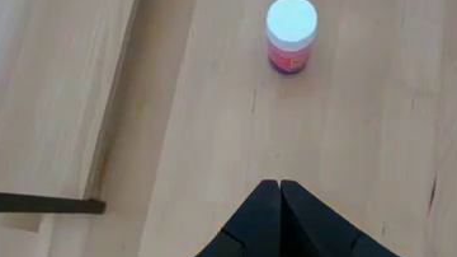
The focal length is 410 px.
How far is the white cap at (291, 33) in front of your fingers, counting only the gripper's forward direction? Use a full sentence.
Along the tool axis, the white cap at (291, 33) sits beyond the tool tip by 22.4 centimetres.

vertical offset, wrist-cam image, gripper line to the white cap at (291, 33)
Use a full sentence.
In the wrist camera image, the vertical offset of the white cap at (291, 33) from the gripper's pointing line is 1.6 centimetres up.

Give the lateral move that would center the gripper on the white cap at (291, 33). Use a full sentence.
I need to move sideways to line up with the white cap at (291, 33), and the move is 2.8 centimetres to the right.

